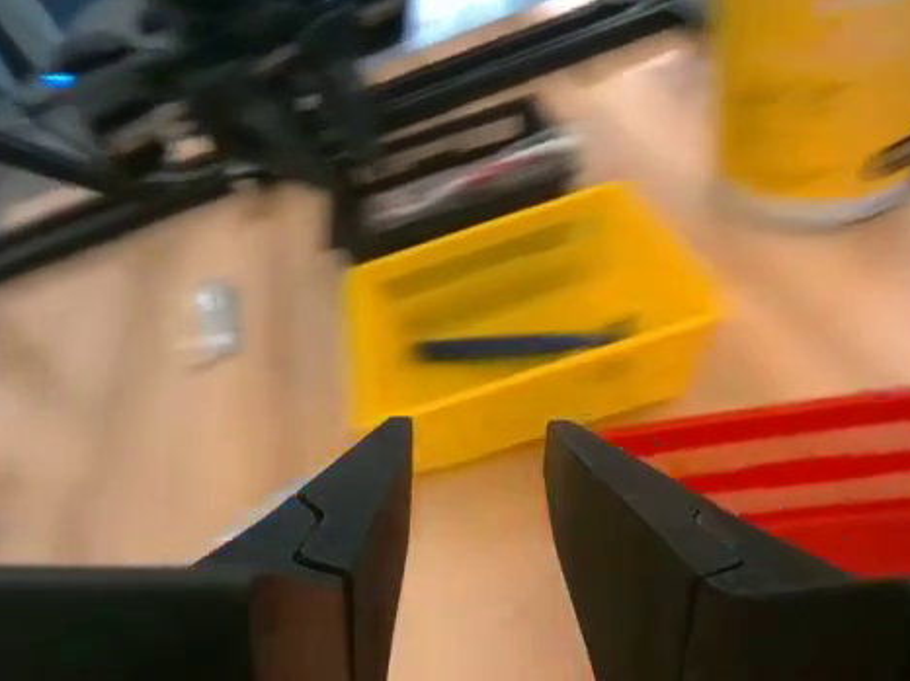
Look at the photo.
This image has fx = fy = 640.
Question: Under 40 cm from my fingertips to the red plastic basket at 901,479? Answer yes or no.
Answer: yes

Question: fingertips to the small yellow plastic basket at 573,268, forward component along the approach axis only, in centimetres?
Answer: 24.5

Question: How much lateral travel brings the tool tip in line with the small yellow plastic basket at 573,268, in centimetres? Count left as positive.
Answer: -6.6

